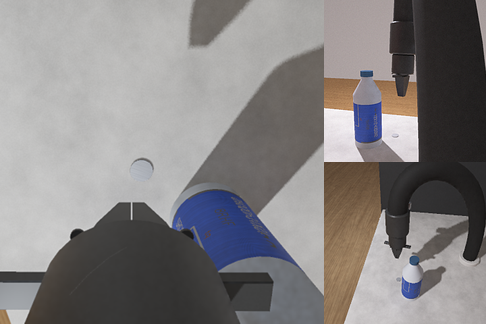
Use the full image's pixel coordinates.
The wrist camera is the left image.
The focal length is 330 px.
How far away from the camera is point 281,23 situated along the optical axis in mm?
257

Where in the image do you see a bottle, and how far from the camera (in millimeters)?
(249, 253), 189 millimeters

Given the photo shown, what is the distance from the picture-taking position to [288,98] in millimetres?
275

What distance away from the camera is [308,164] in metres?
0.296

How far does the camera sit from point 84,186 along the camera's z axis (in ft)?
0.913

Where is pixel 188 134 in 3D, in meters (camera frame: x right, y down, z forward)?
(0.021, -0.023, 0.275)

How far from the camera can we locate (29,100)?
25.1cm

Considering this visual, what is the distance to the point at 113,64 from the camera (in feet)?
0.823

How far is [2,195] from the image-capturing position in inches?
10.71

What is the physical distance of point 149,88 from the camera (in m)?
0.260

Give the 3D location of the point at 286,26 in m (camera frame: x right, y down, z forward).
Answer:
(0.091, -0.100, 0.258)

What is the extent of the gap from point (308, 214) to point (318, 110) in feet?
0.303

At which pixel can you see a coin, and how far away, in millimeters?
(141, 170), 278 millimeters
